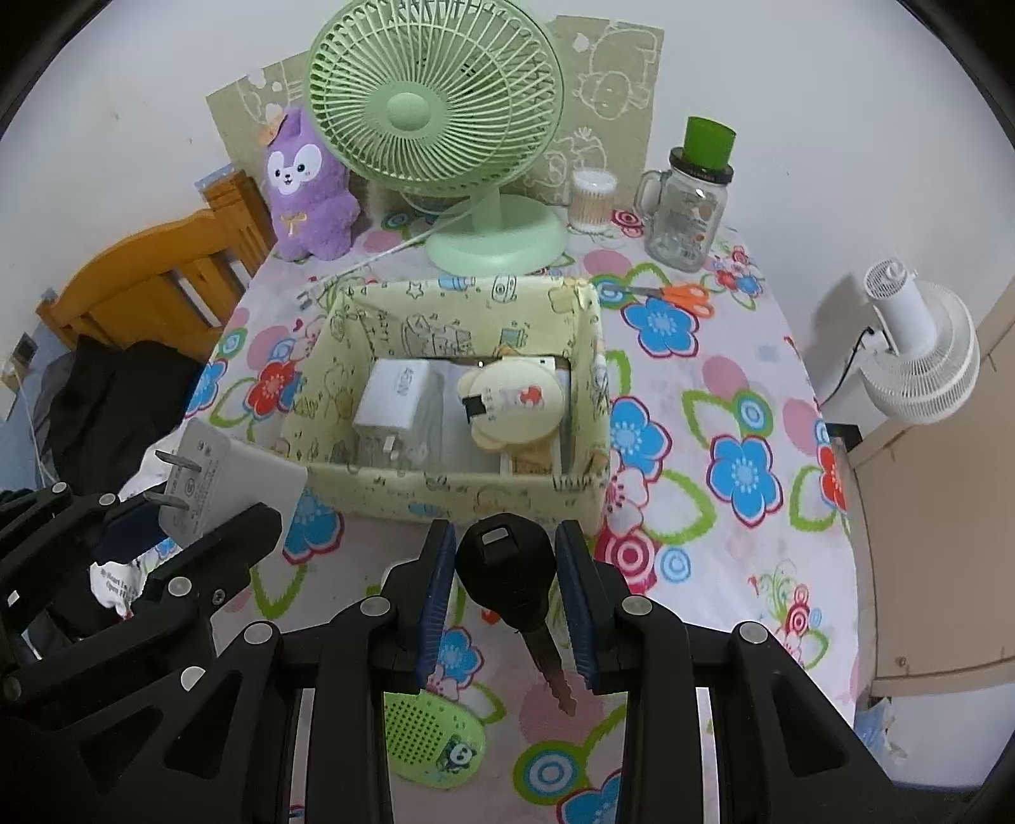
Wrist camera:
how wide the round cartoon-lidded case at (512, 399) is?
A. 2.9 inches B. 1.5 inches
A. 2.9 inches

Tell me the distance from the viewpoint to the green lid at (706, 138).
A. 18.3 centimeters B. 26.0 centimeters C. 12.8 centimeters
B. 26.0 centimeters

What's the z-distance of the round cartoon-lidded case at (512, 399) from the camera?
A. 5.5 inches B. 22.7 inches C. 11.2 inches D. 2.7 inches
C. 11.2 inches

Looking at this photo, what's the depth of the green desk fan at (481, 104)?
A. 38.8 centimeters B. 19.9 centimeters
B. 19.9 centimeters

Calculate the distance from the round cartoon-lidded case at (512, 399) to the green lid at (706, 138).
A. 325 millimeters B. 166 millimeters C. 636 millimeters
A. 325 millimeters

